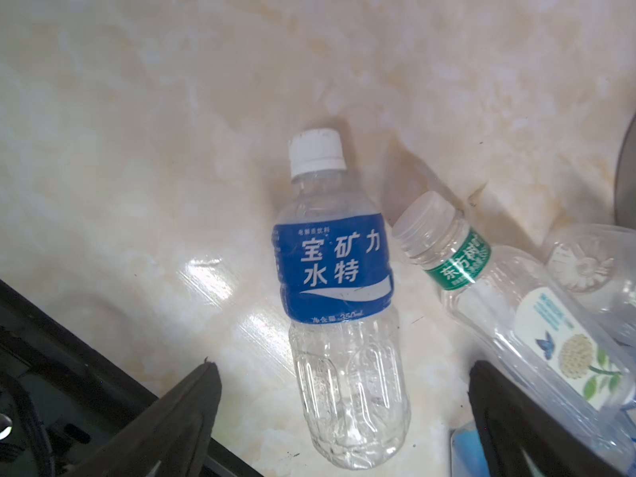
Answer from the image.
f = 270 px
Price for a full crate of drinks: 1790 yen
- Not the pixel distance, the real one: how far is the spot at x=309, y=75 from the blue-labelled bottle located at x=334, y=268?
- 4.8 inches
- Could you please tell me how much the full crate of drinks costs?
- 1790 yen
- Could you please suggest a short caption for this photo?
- Plastic bottles on a marbled surface
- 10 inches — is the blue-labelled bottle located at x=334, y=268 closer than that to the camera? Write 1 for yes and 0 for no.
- 1
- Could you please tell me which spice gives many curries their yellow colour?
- Turmeric
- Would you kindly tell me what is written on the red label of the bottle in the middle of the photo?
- The label on the middle bottle is blue rather than red, and it reads 宝矿力水特.
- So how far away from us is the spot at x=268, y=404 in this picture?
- 7.7 inches
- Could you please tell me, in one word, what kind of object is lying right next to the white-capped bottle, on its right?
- Bottle
